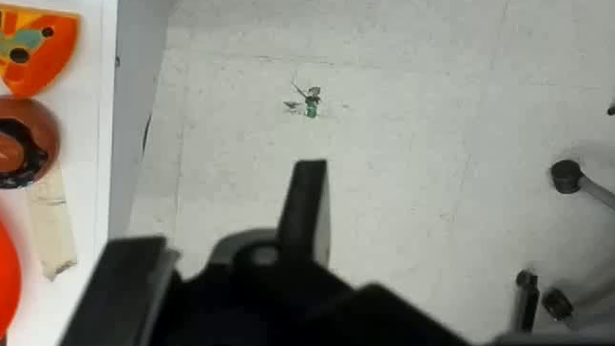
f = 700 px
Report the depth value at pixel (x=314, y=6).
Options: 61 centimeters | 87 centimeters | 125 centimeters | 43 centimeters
125 centimeters
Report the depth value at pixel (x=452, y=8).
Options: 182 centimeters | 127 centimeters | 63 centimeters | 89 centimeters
127 centimeters
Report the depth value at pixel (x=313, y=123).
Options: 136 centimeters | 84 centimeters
136 centimeters
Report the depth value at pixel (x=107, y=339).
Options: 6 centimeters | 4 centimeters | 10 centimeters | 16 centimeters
10 centimeters
